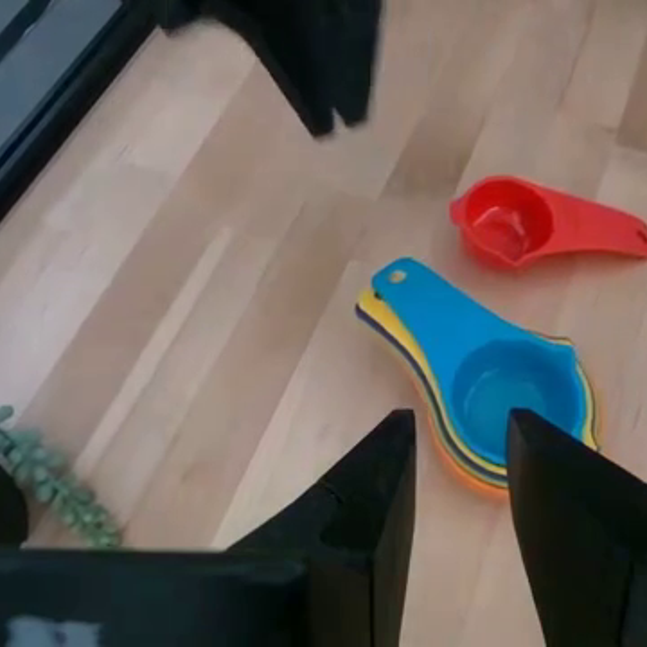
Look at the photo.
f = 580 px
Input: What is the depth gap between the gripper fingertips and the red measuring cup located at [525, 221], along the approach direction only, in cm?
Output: 28.2 cm.
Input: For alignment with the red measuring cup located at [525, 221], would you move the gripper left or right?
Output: Right.
